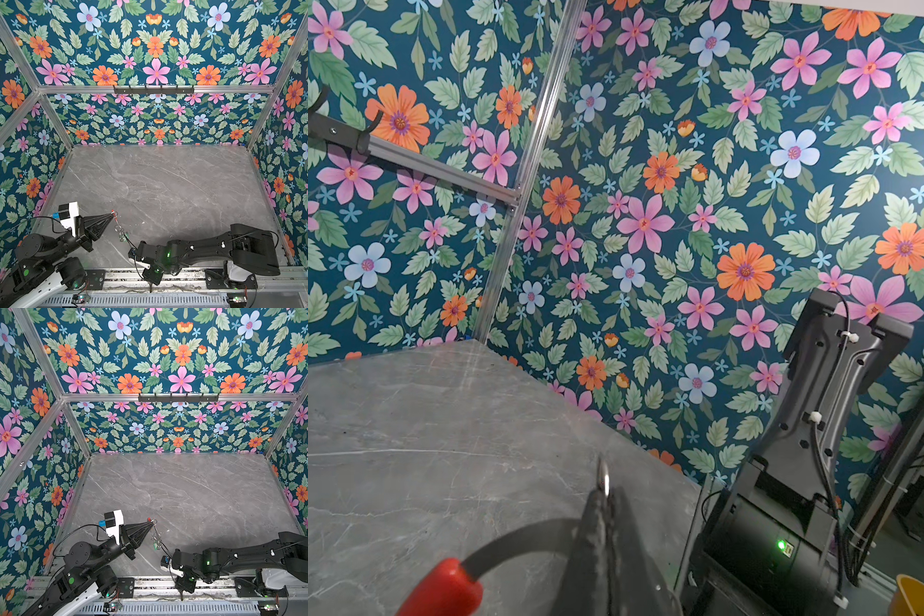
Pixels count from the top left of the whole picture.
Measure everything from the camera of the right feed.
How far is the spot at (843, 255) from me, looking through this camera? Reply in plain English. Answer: It's roughly 68.7 centimetres from the lens.
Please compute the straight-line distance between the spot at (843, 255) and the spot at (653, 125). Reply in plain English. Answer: About 49.3 centimetres.
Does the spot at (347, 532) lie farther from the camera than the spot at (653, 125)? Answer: no
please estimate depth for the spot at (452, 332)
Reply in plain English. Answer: Approximately 95.1 centimetres.
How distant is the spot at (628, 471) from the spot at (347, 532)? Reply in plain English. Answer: Somewhere around 45.7 centimetres.
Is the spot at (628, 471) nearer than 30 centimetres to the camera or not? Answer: no
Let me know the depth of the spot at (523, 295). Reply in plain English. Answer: 99.4 centimetres from the camera.
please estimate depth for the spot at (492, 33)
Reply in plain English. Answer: The camera is 72.5 centimetres from the spot at (492, 33).
